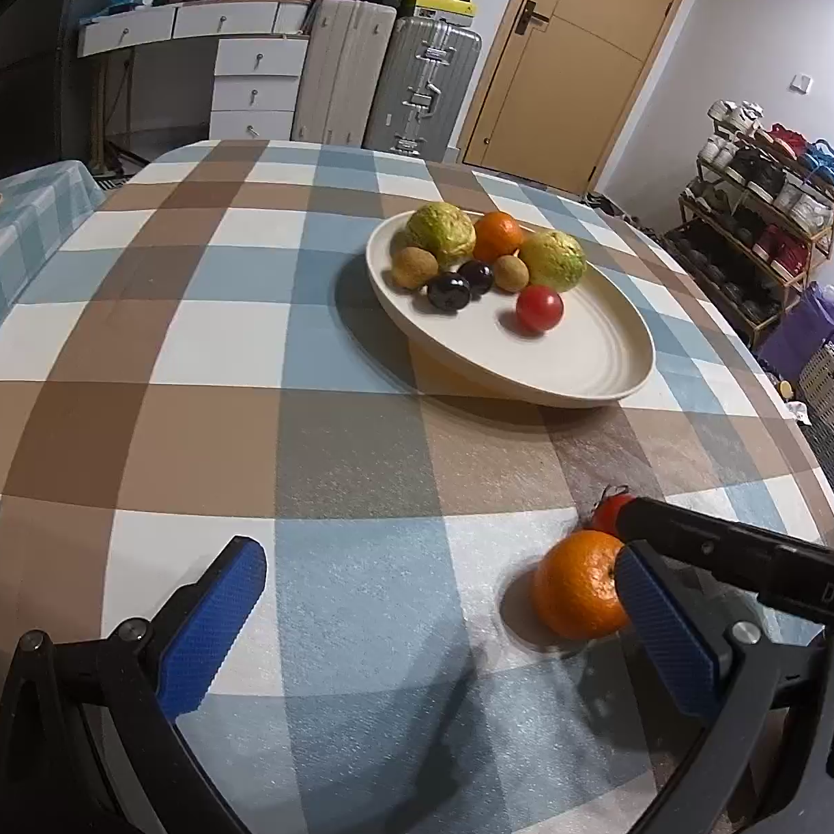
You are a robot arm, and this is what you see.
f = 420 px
Operator: If every pixel's y were replaced by height minus y, which side would the smoother green-yellow fruit located at 554,258 land on, right or left?
Robot: right
Operator: After mirroring the image top-to-bottom, is the plate located at 596,356 on the left or right side?
Robot: right
